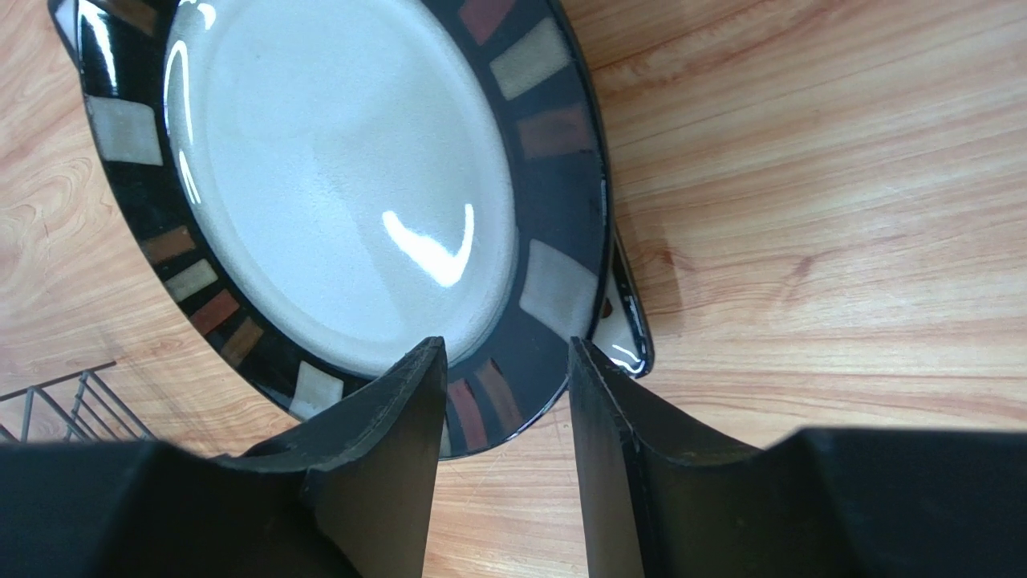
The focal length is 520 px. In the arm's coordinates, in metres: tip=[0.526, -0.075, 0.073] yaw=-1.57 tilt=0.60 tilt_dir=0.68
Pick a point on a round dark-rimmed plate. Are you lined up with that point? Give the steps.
Round dark-rimmed plate: pixel (511, 37)
Spot straight below the gripper: (529, 317)
Gap right in the image ≈ -0.003 m
Gap up in the image ≈ 0.081 m
Image right, in the arm's axes = (cos(yaw), sin(yaw)) = (cos(-1.57), sin(-1.57)) = (0.001, -1.000)
Image up, in the arm's axes = (-sin(yaw), cos(yaw)) = (1.000, 0.001)
Move = gap right × image right + gap up × image up = -0.003 × (0.001, -1.000) + 0.081 × (1.000, 0.001) = (0.081, 0.003) m
Goal = tip + move = (0.526, -0.075) + (0.081, 0.003) = (0.607, -0.072) m
Distance to move = √(0.081² + 0.003²) = 0.081 m
Lined up (within 0.02 m)? 0.081 ≥ 0.02, so no
